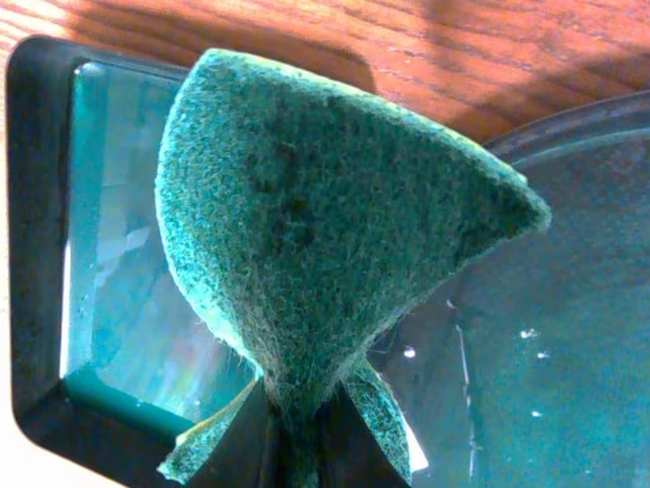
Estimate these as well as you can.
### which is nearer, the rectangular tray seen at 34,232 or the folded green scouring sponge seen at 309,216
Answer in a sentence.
It's the folded green scouring sponge.

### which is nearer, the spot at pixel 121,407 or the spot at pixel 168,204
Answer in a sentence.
It's the spot at pixel 168,204.

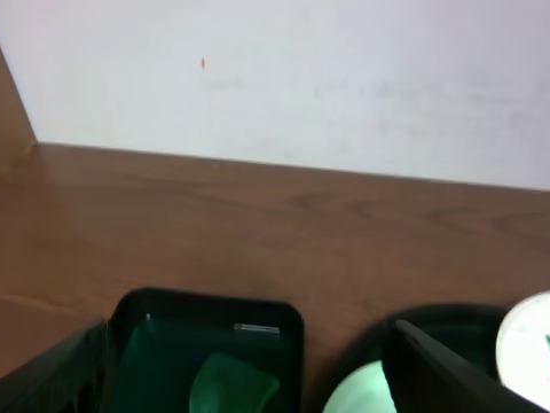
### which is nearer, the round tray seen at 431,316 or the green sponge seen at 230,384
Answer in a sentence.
It's the green sponge.

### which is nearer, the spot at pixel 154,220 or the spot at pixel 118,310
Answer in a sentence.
It's the spot at pixel 118,310.

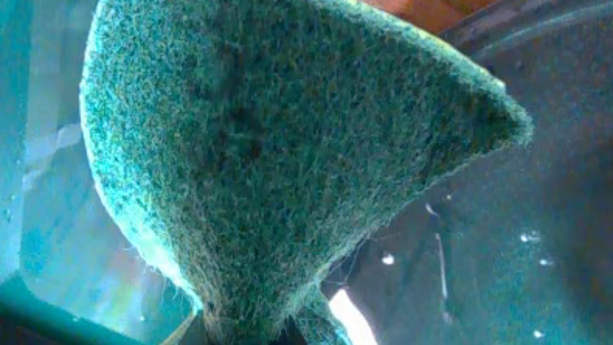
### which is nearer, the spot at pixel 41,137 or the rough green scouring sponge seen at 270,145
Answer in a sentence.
It's the rough green scouring sponge seen at 270,145.

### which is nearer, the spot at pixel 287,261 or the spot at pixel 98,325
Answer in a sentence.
It's the spot at pixel 287,261.

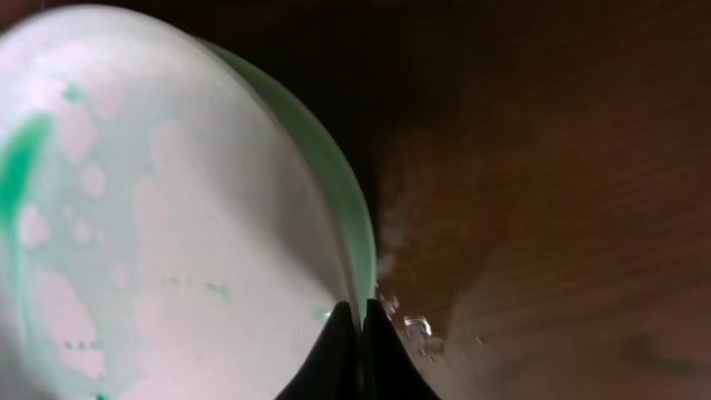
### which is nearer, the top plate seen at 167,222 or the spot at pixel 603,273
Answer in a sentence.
It's the top plate seen at 167,222.

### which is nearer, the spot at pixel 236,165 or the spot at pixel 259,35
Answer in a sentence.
It's the spot at pixel 236,165.

